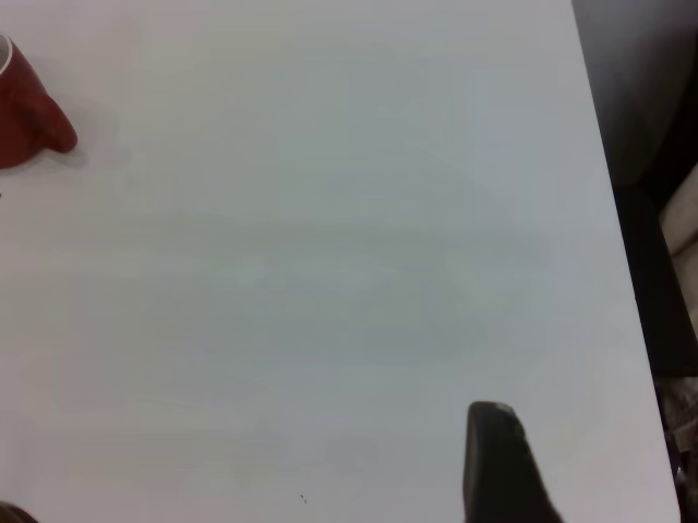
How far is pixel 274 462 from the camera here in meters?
0.457

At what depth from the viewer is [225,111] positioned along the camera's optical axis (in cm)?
60.7

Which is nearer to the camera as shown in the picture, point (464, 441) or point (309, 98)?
point (464, 441)

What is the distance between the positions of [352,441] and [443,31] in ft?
1.385

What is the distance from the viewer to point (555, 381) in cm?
49.2

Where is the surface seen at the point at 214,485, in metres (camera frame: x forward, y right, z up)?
(0.449, -0.086, -0.147)

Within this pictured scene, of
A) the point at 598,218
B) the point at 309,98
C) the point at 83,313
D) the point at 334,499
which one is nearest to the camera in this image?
the point at 334,499

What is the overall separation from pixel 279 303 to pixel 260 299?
1.6cm

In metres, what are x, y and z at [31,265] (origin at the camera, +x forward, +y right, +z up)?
(0.524, -0.244, 0.001)

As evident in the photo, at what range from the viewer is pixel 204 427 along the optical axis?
467mm

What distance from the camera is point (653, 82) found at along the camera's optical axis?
3.677ft

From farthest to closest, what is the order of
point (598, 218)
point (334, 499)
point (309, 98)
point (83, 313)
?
point (309, 98) > point (598, 218) > point (83, 313) > point (334, 499)

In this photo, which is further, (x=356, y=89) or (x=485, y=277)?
(x=356, y=89)

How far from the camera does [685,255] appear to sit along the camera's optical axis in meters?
1.057

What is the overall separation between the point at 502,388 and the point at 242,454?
19.2cm

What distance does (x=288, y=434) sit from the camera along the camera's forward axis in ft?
1.531

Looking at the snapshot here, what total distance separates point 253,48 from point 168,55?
0.081 metres

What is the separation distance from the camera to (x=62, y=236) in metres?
0.537

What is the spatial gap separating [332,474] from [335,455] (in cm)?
1.3

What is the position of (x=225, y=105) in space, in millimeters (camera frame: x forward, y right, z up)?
(611, -108, 149)

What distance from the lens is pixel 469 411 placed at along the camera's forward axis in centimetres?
47.8

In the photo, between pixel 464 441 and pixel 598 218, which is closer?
pixel 464 441

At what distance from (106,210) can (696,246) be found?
890 mm
